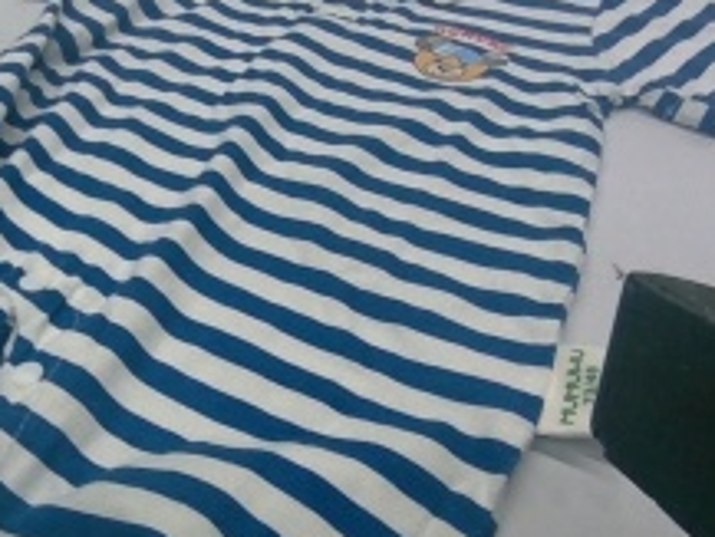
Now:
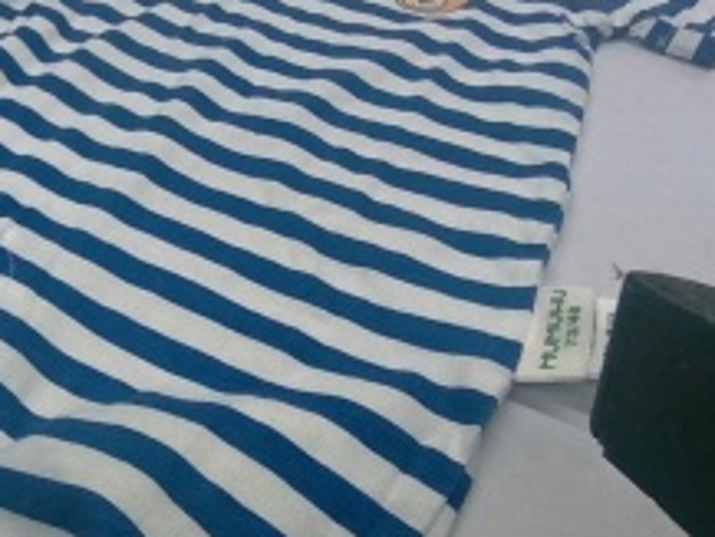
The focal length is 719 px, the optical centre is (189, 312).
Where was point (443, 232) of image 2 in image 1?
[467, 291]
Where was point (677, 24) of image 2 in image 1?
[683, 95]
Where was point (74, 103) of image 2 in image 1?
[127, 166]
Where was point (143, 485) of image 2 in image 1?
[199, 524]
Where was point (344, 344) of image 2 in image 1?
[377, 395]
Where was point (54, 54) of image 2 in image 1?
[104, 120]
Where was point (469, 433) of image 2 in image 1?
[495, 482]
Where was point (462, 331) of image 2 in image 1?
[487, 383]
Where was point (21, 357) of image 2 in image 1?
[81, 407]
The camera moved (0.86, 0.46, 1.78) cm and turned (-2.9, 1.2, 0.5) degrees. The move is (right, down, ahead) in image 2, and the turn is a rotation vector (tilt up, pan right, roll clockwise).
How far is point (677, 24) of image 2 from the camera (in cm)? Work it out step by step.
Match in image 1: (683, 95)
Lens distortion: small
With the camera's turn undone = (683, 95) rotated by (2.9, -1.2, -0.5) degrees = (667, 54)
Shift in y = 54 - 24 = 30 px
Pixels from centre = 54 - 312 = -258 px
Depth = (focal length · move down - pixels from centre · move ahead) / shift = (719 · 0.46 - (-258) · 1.78) / 30 = (330.74 - (-459.24)) / 30 = 789.98 / 30 = 26.3 cm
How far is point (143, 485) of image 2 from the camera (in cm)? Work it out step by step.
Match in image 1: (199, 524)
Lens distortion: small
With the camera's turn undone = (199, 524) rotated by (2.9, -1.2, -0.5) degrees = (186, 485)
Shift in x = 186 - 143 = 43 px
Pixels from centre = 186 - 189 = -3 px
Depth = (focal length · move right - pixels from centre · move ahead) / shift = (719 · 0.86 - (-3) · 1.78) / 43 = (618.34 - (-5.34)) / 43 = 623.68 / 43 = 14.5 cm
